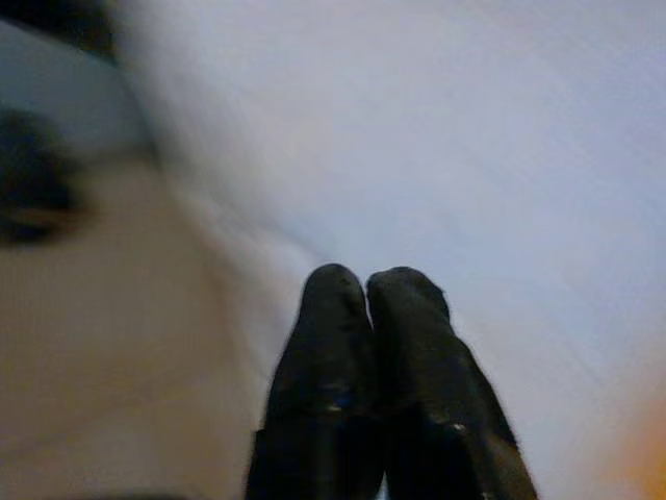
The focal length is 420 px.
The estimated depth of the point at x=175, y=379 from the camera is 83.7 centimeters.
The estimated depth of the point at x=61, y=386 from the camera is 86.1 centimeters.
The estimated depth of the point at x=574, y=388 from the camera is 19.5 centimeters.
The estimated depth of the point at x=71, y=159 from the camera is 87.9 centimeters.
The estimated depth of the point at x=18, y=143 from the camera is 86.2 centimeters.
